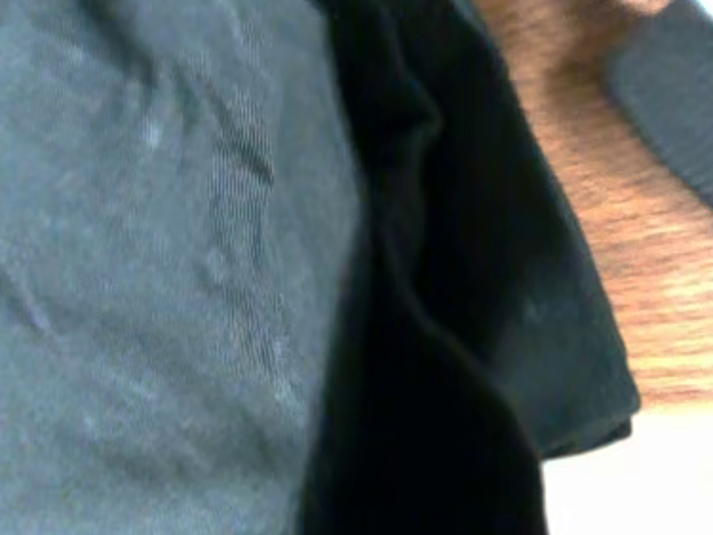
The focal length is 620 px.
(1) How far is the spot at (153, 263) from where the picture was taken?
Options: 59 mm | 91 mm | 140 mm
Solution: 140 mm
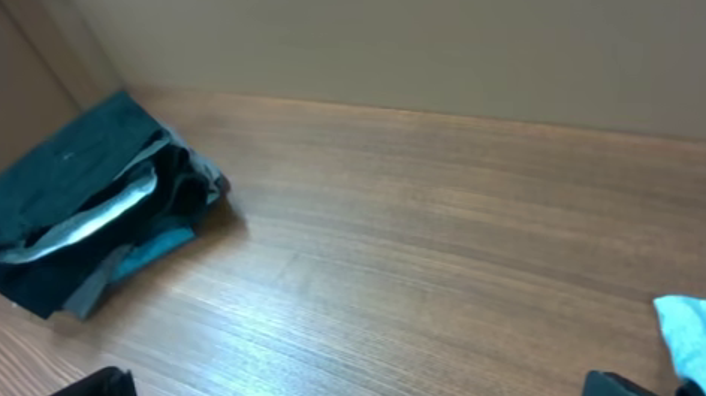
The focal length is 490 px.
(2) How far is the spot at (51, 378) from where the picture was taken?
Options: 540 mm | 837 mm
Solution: 540 mm
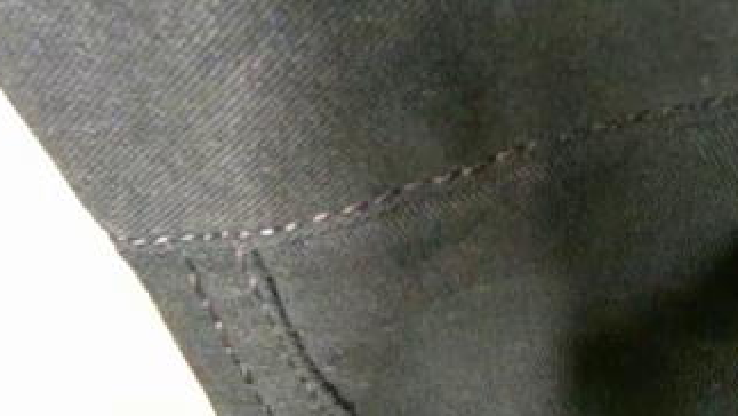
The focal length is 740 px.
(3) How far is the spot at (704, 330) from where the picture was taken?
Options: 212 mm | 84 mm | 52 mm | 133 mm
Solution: 84 mm
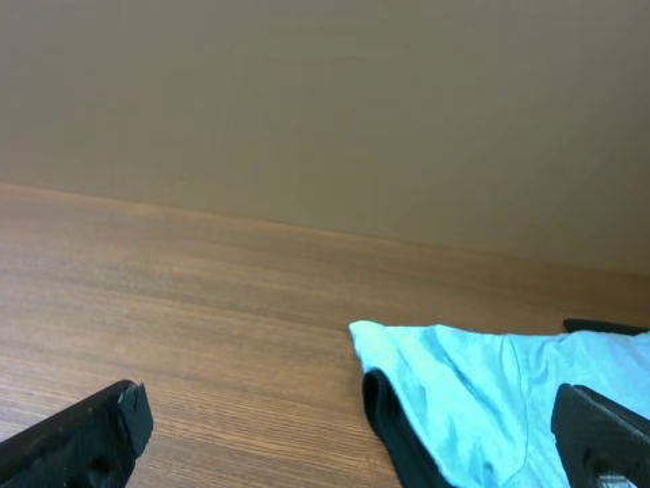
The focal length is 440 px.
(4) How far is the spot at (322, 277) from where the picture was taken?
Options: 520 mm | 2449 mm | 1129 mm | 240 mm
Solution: 520 mm
